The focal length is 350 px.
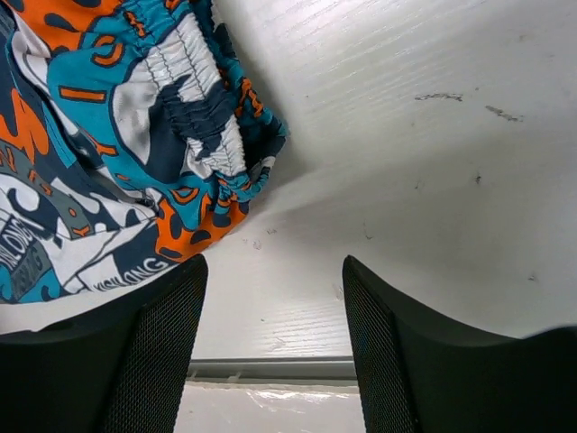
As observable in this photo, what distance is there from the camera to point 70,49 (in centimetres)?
12.6

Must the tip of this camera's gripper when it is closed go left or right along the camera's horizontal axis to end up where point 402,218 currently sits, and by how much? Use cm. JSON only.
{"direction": "right", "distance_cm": 5.6}

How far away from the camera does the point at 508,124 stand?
11.7 cm

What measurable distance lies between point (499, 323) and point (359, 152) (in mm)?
112

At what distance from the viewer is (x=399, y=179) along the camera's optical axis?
0.467ft

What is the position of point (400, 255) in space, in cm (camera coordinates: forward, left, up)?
(16.6, -5.3, -1.6)

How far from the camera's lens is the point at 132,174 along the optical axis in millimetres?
145

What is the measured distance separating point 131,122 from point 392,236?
0.120 meters

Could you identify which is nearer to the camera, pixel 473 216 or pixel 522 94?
pixel 522 94

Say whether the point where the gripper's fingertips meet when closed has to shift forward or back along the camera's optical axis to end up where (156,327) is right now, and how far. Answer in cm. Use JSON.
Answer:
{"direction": "back", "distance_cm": 5.7}

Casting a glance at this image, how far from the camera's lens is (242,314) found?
0.236 metres

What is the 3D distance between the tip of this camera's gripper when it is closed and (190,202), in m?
0.044

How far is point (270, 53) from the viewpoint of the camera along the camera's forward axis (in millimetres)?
129

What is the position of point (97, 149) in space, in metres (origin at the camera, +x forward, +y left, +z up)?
(0.140, 0.076, 0.029)

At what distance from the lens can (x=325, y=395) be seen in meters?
0.265

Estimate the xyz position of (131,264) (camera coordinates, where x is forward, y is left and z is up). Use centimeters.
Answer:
(19.5, 8.7, -2.4)

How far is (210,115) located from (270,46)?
0.033 metres

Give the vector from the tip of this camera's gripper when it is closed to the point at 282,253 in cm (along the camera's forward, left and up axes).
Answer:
(4.0, -0.3, -0.1)

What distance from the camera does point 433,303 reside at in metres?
0.177

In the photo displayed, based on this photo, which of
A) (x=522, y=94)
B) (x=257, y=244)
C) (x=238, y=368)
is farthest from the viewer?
(x=238, y=368)

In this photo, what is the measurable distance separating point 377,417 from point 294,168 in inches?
3.95

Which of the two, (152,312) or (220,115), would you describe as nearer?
(152,312)

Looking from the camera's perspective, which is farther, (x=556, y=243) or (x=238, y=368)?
(x=238, y=368)

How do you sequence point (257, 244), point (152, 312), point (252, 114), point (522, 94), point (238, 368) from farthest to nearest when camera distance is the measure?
point (238, 368)
point (257, 244)
point (252, 114)
point (522, 94)
point (152, 312)

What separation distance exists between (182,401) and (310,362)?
193 mm

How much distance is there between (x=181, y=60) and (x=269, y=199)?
71mm

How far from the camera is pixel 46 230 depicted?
0.696ft
